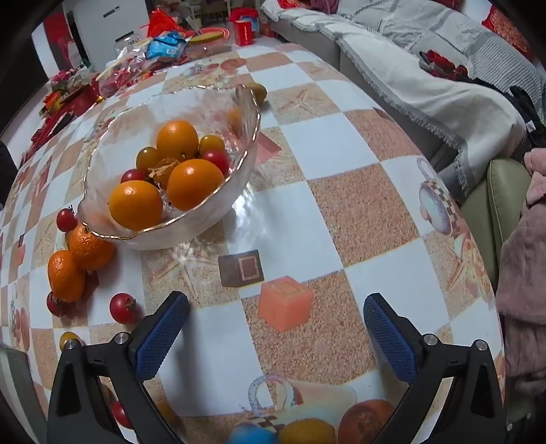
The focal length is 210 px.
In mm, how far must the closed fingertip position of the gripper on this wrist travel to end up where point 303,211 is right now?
52

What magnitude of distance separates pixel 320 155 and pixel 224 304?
0.409ft

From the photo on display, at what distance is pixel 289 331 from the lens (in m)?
0.105

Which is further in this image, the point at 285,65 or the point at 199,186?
the point at 285,65

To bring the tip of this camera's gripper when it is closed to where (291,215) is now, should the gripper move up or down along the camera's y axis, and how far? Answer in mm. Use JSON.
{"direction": "up", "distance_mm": 46}

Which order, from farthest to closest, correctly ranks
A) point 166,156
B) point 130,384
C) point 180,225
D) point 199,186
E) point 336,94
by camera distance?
1. point 336,94
2. point 166,156
3. point 199,186
4. point 180,225
5. point 130,384

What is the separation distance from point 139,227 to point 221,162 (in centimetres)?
6.6

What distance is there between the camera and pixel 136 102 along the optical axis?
21.1cm

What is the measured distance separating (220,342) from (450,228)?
174mm

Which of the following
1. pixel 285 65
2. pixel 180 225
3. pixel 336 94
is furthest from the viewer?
pixel 285 65

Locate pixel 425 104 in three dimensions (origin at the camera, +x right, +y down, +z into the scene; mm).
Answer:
(510, -436, 478)

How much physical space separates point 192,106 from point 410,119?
0.797m

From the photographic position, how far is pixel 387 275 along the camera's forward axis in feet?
0.373

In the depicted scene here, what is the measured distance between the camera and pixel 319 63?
8.81 inches

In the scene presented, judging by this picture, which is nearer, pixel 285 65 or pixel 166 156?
pixel 166 156

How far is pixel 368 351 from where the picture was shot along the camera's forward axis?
98 mm

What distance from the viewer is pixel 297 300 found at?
112mm

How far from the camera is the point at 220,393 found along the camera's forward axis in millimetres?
90

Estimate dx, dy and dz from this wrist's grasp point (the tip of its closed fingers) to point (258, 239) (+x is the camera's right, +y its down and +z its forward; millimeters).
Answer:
(-10, -31, -3)

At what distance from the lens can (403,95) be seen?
1.831ft

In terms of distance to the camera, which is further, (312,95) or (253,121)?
(312,95)

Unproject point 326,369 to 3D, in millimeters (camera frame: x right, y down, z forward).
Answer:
(28, 74, 96)

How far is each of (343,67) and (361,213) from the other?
1.199 meters

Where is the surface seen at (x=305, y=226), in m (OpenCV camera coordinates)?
(0.019, -0.004, 0.130)

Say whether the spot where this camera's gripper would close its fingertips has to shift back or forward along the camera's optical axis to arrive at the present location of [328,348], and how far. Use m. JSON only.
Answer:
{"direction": "back", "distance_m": 0.030}

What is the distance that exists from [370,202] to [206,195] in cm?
10.4

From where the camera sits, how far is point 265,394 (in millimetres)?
90
